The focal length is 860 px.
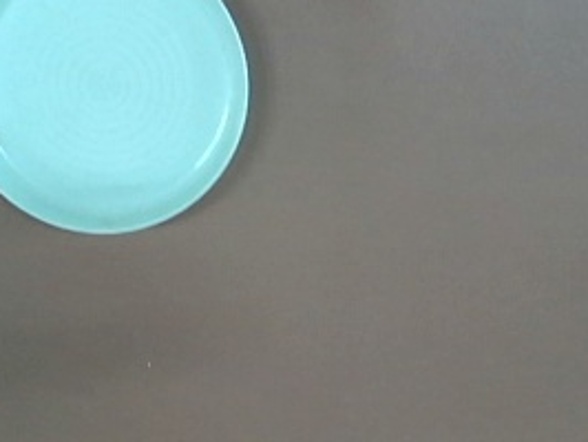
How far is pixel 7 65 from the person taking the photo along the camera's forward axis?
1.748ft

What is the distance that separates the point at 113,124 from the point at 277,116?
10.4 cm

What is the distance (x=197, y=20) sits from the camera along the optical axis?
0.529 meters

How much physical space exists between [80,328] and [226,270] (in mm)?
107

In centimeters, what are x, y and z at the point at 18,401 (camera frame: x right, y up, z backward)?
(-18.9, -12.4, -58.8)

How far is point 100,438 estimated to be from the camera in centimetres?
59.6

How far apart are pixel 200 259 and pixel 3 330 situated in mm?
143

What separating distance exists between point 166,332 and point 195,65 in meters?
0.180

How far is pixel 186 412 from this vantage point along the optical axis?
1.946 feet

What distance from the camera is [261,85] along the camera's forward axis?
542mm

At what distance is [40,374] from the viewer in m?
0.584

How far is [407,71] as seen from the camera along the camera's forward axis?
54.2cm

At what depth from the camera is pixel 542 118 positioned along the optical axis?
0.551 meters

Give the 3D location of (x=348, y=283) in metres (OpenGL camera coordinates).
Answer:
(0.036, -0.042, -0.575)

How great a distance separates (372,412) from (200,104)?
0.241m

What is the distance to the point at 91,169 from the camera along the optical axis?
55.0 centimetres

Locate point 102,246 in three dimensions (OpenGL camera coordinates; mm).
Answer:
(-126, -17, -564)

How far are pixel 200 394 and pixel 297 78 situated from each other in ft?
0.738
